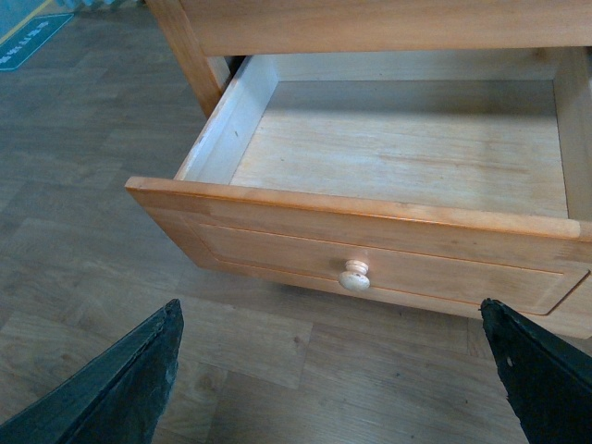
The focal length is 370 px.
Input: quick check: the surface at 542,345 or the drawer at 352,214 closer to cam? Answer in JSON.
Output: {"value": "surface at 542,345"}
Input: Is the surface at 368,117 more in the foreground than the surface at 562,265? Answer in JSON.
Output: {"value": false}
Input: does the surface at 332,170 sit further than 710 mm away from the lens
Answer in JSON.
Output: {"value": false}
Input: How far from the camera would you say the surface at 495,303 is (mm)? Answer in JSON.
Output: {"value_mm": 96}
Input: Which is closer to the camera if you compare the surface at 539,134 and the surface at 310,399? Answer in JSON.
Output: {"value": "surface at 539,134"}
